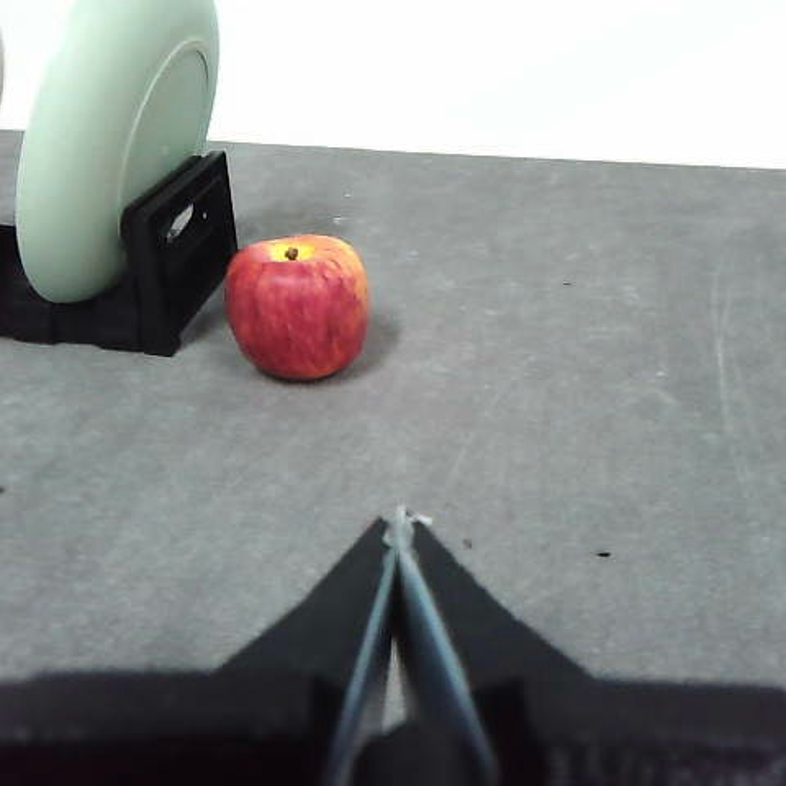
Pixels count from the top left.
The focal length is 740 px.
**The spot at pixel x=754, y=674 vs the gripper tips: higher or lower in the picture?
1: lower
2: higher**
1: lower

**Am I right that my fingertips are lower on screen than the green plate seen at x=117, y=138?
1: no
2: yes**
2: yes

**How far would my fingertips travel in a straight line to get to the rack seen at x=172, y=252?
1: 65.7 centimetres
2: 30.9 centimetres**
2: 30.9 centimetres

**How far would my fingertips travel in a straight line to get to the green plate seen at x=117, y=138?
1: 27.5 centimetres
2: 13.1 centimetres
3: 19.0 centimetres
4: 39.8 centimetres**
1: 27.5 centimetres

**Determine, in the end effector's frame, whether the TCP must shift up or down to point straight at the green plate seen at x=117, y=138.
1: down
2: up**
2: up

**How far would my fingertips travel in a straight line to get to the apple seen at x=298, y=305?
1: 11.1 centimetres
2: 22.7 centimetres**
2: 22.7 centimetres

